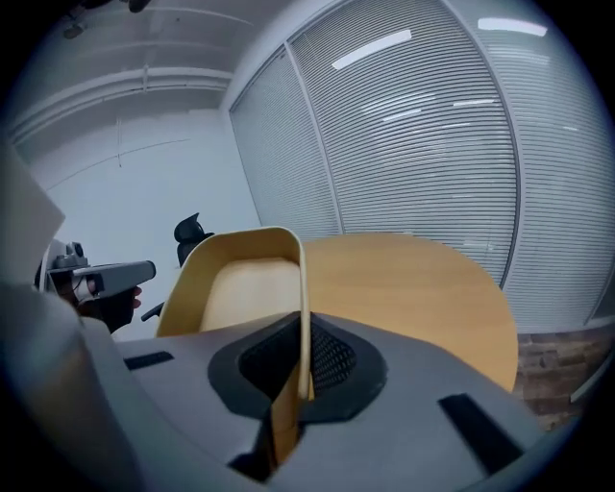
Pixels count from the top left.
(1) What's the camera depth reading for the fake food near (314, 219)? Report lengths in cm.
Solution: not in view
(2) Give a pixel on a round table, and its distance along the optical axis in cm.
Solution: (413, 279), 37 centimeters
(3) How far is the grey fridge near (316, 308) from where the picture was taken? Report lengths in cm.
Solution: grey fridge not visible
